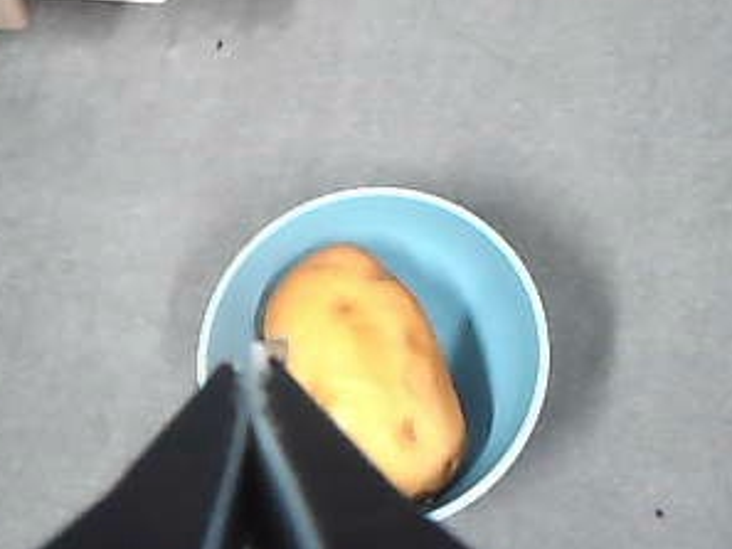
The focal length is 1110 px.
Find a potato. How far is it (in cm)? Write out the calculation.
Pixel: (363, 343)
Edge pixels: (293, 268), (461, 455)
Apparent span = sqrt((461 - 293)^2 + (455 - 268)^2) = 251 px
True span: about 8.8 cm
Depth = focal length * true span / apparent span = 1110 * 8.8 / 251 = 38.9 cm
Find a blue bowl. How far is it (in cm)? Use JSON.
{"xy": [471, 281], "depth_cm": 41.2}
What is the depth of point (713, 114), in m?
0.437
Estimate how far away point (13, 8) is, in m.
0.534
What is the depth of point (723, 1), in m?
0.455
